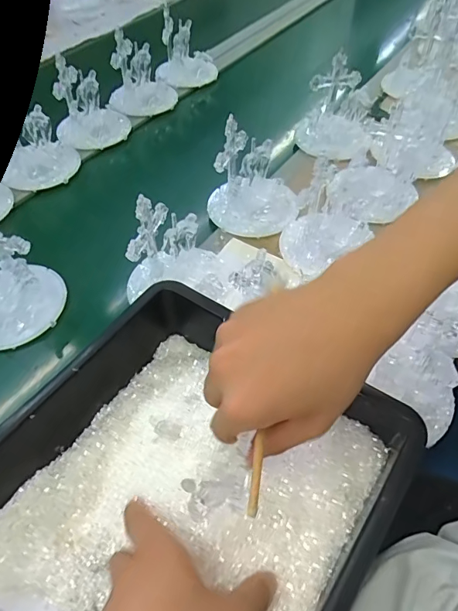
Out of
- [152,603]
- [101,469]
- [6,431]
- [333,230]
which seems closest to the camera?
[152,603]

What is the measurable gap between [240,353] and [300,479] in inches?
6.59

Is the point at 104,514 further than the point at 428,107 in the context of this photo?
No

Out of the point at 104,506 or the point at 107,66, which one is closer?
the point at 104,506

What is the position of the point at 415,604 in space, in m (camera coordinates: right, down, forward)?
(0.159, 0.254, 0.367)

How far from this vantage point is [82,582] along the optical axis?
332 mm

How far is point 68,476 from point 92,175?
63.3 centimetres

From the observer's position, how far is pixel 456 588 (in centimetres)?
36.4

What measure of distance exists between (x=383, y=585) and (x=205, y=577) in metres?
0.18

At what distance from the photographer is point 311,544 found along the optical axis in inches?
12.57

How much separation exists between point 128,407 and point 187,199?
0.70 m

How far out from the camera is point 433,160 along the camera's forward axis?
679mm

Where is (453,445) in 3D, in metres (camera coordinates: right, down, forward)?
(0.621, 0.386, 1.192)

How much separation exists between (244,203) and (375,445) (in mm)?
385

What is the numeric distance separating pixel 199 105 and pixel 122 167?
27.3 cm

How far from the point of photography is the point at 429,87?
75.4cm

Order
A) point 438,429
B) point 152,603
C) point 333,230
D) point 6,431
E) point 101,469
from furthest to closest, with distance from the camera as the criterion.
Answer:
point 333,230
point 438,429
point 101,469
point 6,431
point 152,603

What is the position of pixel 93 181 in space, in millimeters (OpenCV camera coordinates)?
(-267, -244, 848)

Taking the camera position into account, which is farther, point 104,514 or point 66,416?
point 66,416

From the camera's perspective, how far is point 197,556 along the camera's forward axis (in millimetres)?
311

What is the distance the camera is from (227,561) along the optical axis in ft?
1.01

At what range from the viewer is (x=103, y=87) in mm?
795

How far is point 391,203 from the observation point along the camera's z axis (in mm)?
620
